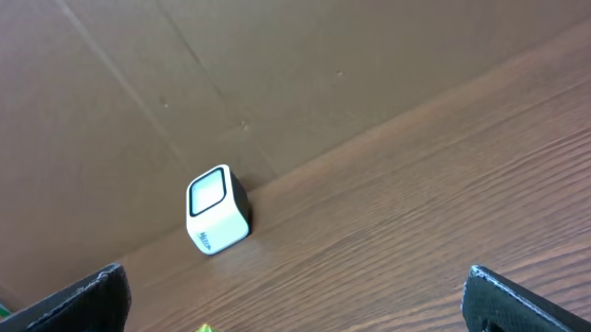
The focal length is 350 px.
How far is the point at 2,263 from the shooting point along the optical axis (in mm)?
831

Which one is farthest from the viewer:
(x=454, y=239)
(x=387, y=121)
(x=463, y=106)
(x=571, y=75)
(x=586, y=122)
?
(x=387, y=121)

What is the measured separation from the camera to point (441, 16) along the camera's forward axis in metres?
0.535

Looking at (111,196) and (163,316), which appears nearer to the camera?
(163,316)

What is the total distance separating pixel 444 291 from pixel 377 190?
0.614 feet

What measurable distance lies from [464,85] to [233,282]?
48.2cm

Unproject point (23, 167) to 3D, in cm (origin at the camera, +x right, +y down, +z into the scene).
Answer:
(-55.8, 0.2, 70.1)

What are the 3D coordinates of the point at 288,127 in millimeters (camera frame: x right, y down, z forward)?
(-13, -71, 633)

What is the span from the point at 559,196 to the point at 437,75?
328 mm

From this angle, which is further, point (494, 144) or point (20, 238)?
point (20, 238)

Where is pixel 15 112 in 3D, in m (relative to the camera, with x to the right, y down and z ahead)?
(-0.533, -0.101, 0.646)

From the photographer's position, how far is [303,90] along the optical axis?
60.0 cm

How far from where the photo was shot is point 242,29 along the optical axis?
0.558 m

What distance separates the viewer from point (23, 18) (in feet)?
1.854

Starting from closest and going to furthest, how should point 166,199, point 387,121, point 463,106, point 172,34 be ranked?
1. point 463,106
2. point 172,34
3. point 387,121
4. point 166,199

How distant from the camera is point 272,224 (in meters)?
0.536

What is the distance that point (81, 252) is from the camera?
0.803 meters

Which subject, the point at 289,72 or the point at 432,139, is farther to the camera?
the point at 289,72

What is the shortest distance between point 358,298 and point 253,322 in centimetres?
12.6

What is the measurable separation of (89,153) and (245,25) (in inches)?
15.92

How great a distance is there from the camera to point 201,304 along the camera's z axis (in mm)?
460

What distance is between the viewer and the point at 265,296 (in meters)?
0.407

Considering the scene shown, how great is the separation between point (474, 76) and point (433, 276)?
407 millimetres
